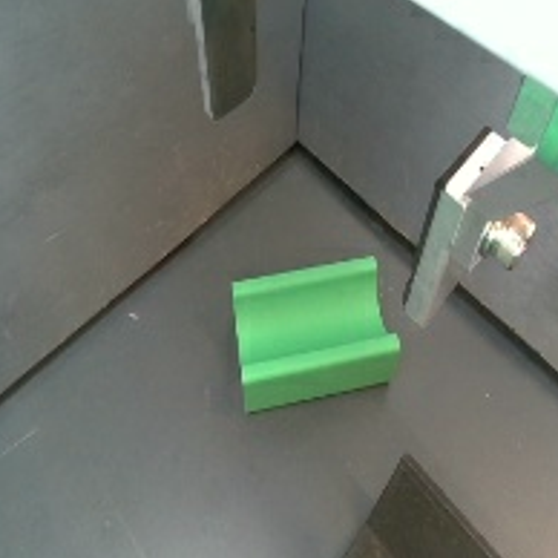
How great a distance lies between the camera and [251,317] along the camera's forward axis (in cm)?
30.7

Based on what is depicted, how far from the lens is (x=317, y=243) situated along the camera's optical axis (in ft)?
1.197

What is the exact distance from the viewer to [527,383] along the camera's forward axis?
12.09 inches

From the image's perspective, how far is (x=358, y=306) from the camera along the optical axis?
312 millimetres

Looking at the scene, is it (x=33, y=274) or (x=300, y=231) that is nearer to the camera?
(x=33, y=274)

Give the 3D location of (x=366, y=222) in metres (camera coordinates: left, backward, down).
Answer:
(-0.073, -0.375, -0.035)

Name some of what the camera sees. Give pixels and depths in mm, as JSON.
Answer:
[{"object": "arch", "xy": [312, 335], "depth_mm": 304}]

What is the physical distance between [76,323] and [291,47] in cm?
24.9

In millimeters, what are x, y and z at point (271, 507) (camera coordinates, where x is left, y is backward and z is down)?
(4, -272, 103)

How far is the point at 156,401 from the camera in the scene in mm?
305

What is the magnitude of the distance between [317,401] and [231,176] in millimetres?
159

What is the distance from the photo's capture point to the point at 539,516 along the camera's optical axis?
268 mm

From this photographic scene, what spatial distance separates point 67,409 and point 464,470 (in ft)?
0.852

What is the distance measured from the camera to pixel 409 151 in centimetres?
35.3

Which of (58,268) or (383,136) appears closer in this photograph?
(58,268)

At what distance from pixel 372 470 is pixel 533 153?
0.217m

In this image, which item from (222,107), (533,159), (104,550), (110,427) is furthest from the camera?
(110,427)

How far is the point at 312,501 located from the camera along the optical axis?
0.899ft
